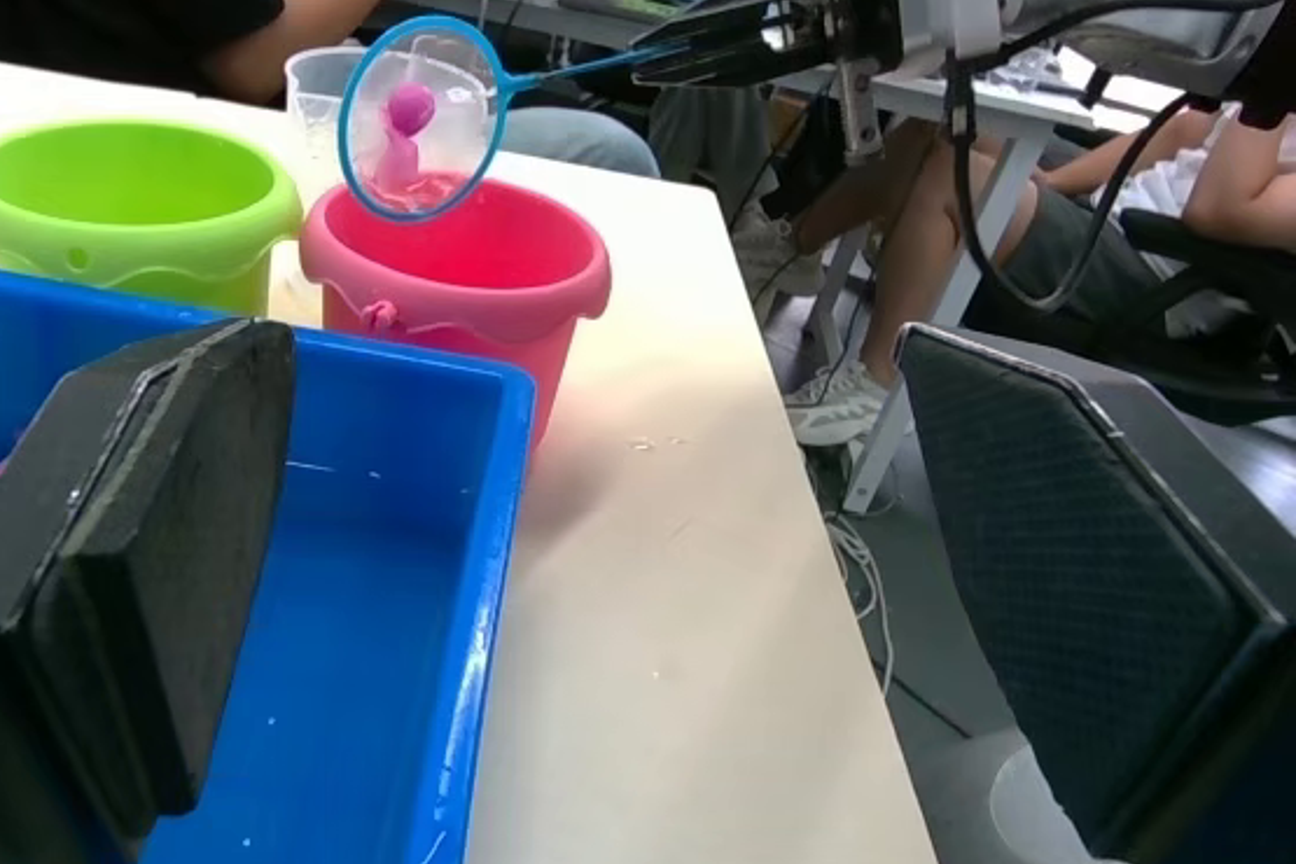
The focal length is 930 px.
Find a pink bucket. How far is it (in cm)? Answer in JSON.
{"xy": [426, 283], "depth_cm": 29.7}
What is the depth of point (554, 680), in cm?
27.9
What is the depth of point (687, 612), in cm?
31.7
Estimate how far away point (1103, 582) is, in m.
0.066
